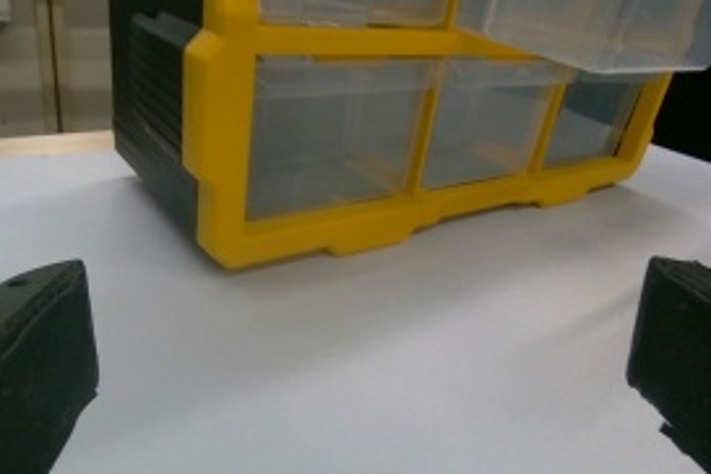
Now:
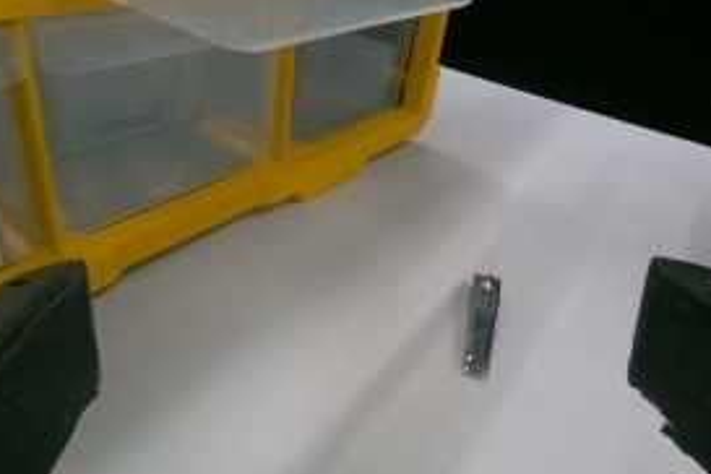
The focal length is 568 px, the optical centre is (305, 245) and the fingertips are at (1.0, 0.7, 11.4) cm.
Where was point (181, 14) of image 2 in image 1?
[549, 52]
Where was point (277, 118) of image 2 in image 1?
[538, 145]
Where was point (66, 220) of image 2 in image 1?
[417, 179]
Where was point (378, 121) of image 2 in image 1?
[599, 162]
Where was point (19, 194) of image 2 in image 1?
[394, 159]
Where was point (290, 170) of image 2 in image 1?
[539, 181]
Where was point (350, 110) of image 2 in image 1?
[577, 153]
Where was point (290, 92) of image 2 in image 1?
[550, 129]
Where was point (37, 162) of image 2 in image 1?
[420, 138]
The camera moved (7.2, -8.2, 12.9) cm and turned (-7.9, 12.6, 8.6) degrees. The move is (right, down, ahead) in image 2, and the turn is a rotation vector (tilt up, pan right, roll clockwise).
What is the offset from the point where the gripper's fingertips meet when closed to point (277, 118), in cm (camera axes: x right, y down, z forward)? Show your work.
In image 1: (538, 145)
Lens distortion: small
With the camera's turn undone = (538, 145) rotated by (7.9, -12.6, -8.6) degrees = (386, 46)
Shift in x = 386 − 277 = 109 px
Pixels from centre = 386 − 305 = 81 px
Depth = (focal length × move right − pixels from centre × move ahead) ÷ shift = (568 × 7.2 − 81 × 12.9) ÷ 109 = (4089.6 − 1044.9) ÷ 109 = 3044.7 ÷ 109 = 27.9 cm
Right of the camera = (x − centre x) × depth ÷ focal length = (277 − 305) × 27.9 ÷ 568 = -1.4 cm
Down from the camera = (y − centre y) × depth ÷ focal length = (118 − 245) × 27.9 ÷ 568 = -6.2 cm
Offset = (right, down, depth) − fingertips = (-1.4, -6.2, 27.9) − (1.0, 0.7, 11.4) = (-2.4, -6.9, 16.5) cm
If I closed now, would that point be between the fingertips? no
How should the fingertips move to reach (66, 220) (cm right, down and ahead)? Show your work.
In image 1: (417, 179)
Lens distortion: small
With the camera's turn undone = (417, 179) rotated by (7.9, -12.6, -8.6) degrees = (275, 93)
Shift in x = 275 − 66 = 209 px
Pixels from centre = 275 − 305 = -30 px
Depth = (focal length × move right − pixels from centre × move ahead) ÷ shift = (568 × 7.2 − (-30) × 12.9) ÷ 209 = (4089.6 − (-387)) ÷ 209 = 4476.6 ÷ 209 = 21.4 cm
Right of the camera = (x − centre x) × depth ÷ focal length = (66 − 305) × 21.4 ÷ 568 = -9.0 cm
Down from the camera = (y − centre y) × depth ÷ focal length = (220 − 245) × 21.4 ÷ 568 = -0.9 cm
Offset = (right, down, depth) − fingertips = (-9.0, -0.9, 21.4) − (1.0, 0.7, 11.4) = (-10.0, -1.6, 10.0) cm
If I closed now, would that point be between the fingertips? no
